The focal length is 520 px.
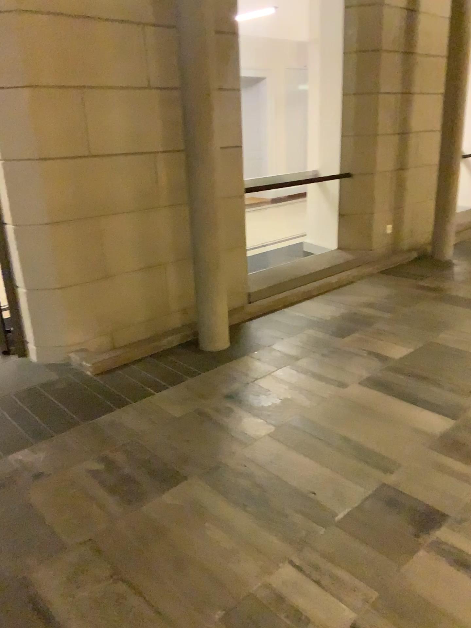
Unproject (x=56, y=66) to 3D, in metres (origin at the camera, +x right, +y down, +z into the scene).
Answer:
(-1.04, -1.40, 3.03)

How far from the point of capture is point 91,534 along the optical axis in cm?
197

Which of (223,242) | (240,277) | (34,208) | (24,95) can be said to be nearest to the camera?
(24,95)

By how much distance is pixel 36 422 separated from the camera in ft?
9.01

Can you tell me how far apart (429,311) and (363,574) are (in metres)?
2.78

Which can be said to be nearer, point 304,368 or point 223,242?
point 304,368

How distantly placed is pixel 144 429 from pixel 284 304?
2.06m

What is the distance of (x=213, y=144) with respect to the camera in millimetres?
3408

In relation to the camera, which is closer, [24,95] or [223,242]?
[24,95]

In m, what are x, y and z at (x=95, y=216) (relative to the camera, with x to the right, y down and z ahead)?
(-0.91, -0.60, 3.41)

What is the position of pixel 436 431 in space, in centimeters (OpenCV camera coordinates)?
(99, 61, 255)

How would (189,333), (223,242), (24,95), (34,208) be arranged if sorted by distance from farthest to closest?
(189,333) > (223,242) > (34,208) > (24,95)

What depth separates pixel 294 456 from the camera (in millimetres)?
2406

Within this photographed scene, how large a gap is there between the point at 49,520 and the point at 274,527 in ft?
2.91

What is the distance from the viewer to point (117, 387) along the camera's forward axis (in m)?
3.11

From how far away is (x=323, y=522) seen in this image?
1995 mm

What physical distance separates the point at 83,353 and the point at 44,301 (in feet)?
1.41

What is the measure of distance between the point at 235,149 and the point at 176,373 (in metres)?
1.90

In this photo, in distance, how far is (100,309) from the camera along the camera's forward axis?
3.59m

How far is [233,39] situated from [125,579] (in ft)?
12.3

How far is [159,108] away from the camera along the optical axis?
3590 mm

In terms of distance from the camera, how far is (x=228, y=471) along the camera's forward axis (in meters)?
2.32
